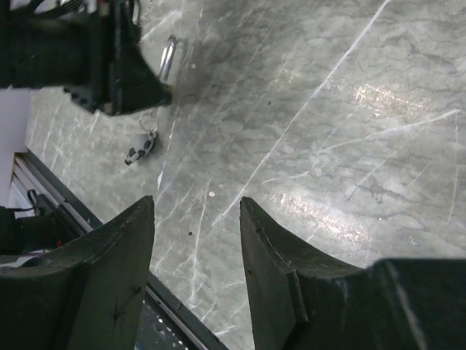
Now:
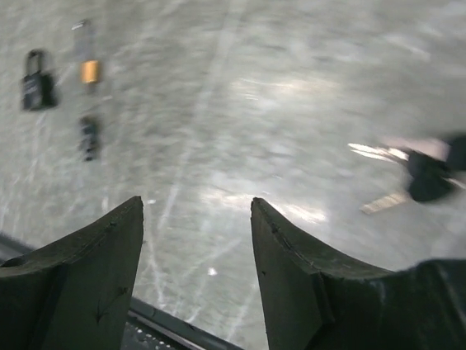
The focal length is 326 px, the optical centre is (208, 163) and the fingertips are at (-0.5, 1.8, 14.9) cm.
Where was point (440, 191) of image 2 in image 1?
out of view
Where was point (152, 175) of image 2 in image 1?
[221, 166]
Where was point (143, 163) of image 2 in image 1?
[216, 149]
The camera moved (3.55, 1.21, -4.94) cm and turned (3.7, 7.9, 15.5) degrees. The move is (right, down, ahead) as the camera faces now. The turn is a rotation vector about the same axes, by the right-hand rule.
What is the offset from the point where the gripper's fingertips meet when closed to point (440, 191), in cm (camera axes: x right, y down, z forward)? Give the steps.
Same point in image 1: out of view, so can't triangulate
Depth by eye ≈ 21.3 cm
Right of the camera ≈ 15.4 cm
Down from the camera ≈ 1.9 cm
From the fingertips = (right, down, depth) − fingertips = (15.4, 1.9, 21.3) − (-0.5, 1.8, 14.9) = (15.9, 0.1, 6.4) cm
Between the fingers? no
